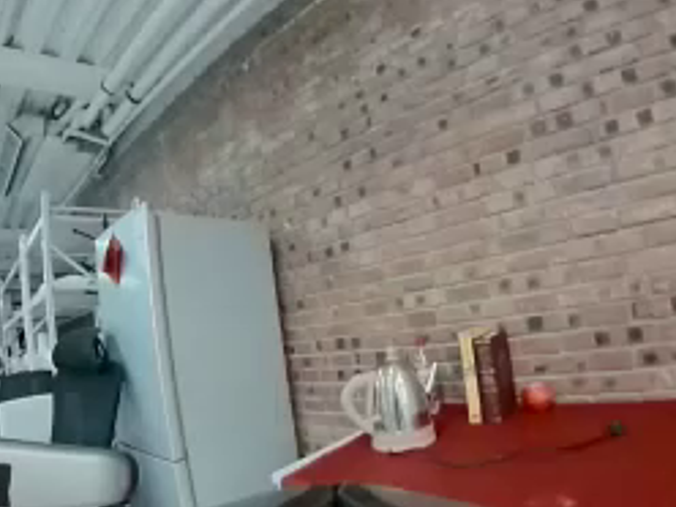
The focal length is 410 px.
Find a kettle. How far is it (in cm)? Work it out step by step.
Location: (388, 404)
Edge pixels: (342, 400), (429, 400)
Apparent size = 429 - 342 = 87 px
True size ≈ 20.9 cm
Distance = focal length * true size / apparent size = 410 * 20.9 / 87 = 98.5 cm
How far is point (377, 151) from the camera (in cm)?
137.6
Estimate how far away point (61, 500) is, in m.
0.149
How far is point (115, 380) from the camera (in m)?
1.356
